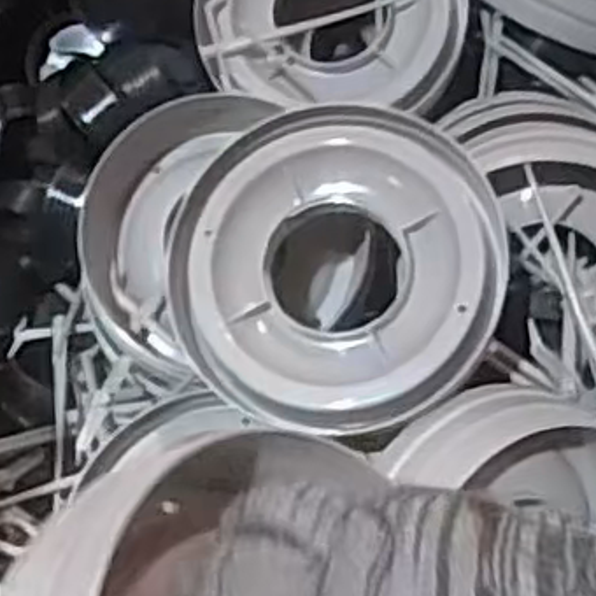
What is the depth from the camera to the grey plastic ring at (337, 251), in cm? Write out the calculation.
Opposite edges: (167, 270), (509, 270)
Real size across the view ≈ 16.9 cm
Size in pixels = 509 − 167 = 342 px
Focal length ≈ 1160 px
Depth = focal length × real size / size in pixels = 1160 × 16.9 / 342 = 57.3 cm
